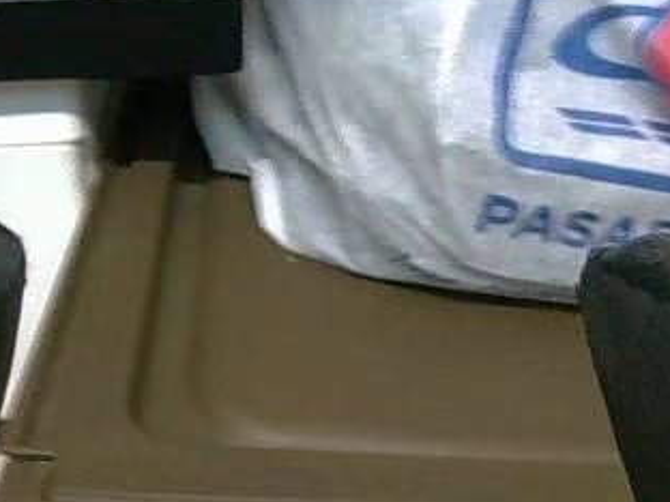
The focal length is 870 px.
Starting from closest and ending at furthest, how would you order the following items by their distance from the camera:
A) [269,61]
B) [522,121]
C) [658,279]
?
[658,279] → [522,121] → [269,61]

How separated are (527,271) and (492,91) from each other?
2.63 inches

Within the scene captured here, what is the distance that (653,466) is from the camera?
0.299 ft

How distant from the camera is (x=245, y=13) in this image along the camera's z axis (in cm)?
33.2

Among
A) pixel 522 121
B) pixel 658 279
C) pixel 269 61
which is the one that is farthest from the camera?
pixel 269 61

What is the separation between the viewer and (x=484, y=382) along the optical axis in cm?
29.2

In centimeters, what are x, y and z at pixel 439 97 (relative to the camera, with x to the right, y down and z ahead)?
(3.3, -5.0, 28.7)

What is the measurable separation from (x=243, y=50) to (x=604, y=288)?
25.3 centimetres

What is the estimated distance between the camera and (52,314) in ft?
0.894

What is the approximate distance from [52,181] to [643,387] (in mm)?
295

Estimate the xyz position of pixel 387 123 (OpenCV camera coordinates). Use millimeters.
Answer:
(17, -43, 294)

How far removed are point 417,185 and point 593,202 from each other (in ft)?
0.189

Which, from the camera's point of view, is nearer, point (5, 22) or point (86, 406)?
point (86, 406)

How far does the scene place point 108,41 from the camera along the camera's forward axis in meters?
0.302

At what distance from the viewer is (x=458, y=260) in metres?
0.314

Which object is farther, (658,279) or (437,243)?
(437,243)

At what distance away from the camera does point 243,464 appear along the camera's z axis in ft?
0.796

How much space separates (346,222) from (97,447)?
129mm

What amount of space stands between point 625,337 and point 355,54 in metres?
0.215

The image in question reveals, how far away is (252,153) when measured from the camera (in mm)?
357

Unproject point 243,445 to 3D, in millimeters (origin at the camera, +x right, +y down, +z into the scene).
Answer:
(-27, 56, 252)

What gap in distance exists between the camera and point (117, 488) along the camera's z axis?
0.223m
